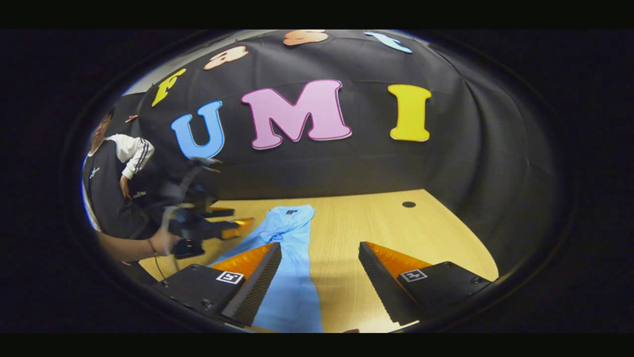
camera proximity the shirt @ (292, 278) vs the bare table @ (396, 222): shirt
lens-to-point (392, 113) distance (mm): 392
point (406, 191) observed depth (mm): 624
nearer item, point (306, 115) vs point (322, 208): point (306, 115)
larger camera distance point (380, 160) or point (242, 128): point (380, 160)
